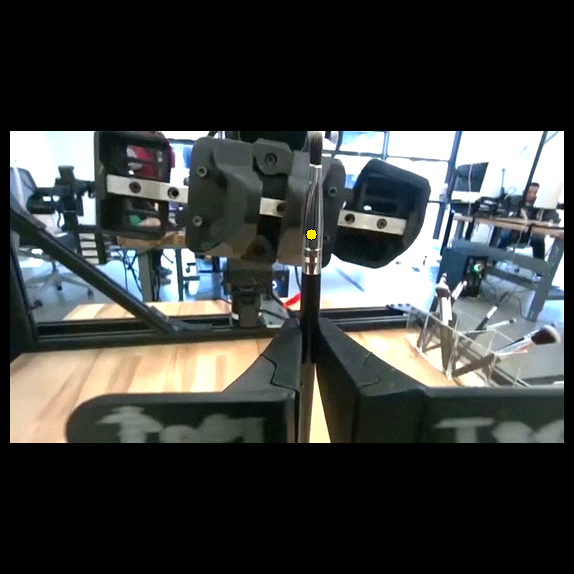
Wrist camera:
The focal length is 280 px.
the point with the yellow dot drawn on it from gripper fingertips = 4 cm
